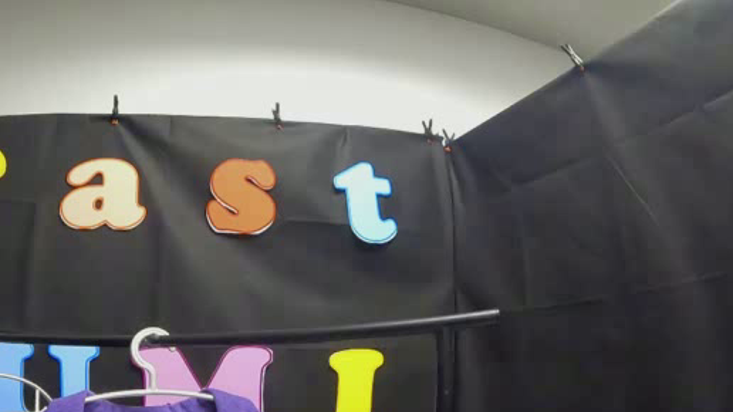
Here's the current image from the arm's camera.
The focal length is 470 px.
How far is the spot at (316, 222) beyond the spot at (22, 203) as seen from the camera? In cm, please. Leave out the unit. Answer: 36.2
So how far away from us is the spot at (154, 220) in this picture? In cm, please. Leave out the unit. Answer: 104.1
What is the depth value of the spot at (496, 409)? In cm, please. Leave out the unit. Answer: 117.6
What's the range from the camera to the spot at (456, 19)? In cm, please. Leave out the unit. Answer: 271.0
If I'm looking through this camera, how far away is the spot at (144, 145)? In cm, please. Leave out the unit. Answer: 112.3
